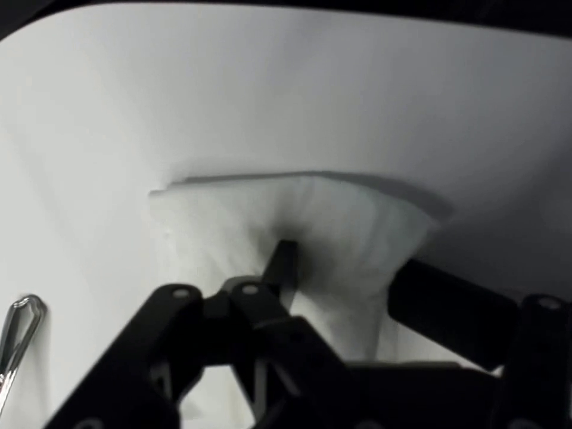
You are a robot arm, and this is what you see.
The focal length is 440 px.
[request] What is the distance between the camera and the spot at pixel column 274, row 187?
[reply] roughly 15.8 centimetres
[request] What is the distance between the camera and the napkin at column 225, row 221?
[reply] roughly 16.8 centimetres
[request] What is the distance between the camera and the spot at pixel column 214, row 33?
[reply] roughly 16.0 centimetres
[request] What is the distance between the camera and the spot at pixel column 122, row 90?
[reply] roughly 17.7 centimetres
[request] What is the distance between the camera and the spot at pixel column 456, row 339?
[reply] roughly 13.4 centimetres
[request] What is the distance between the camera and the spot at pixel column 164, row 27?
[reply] roughly 16.5 centimetres
